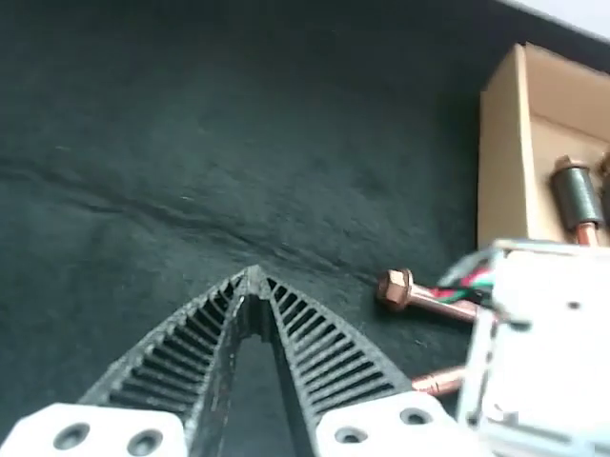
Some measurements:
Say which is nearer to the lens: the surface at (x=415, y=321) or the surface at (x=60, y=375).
the surface at (x=60, y=375)
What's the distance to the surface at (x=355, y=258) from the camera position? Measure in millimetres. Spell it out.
one hundred ninety-nine millimetres
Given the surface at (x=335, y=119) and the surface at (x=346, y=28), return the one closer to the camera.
the surface at (x=335, y=119)
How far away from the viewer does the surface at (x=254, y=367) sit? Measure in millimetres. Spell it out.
one hundred sixty-four millimetres
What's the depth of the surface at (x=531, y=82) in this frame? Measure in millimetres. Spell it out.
two hundred sixty-four millimetres
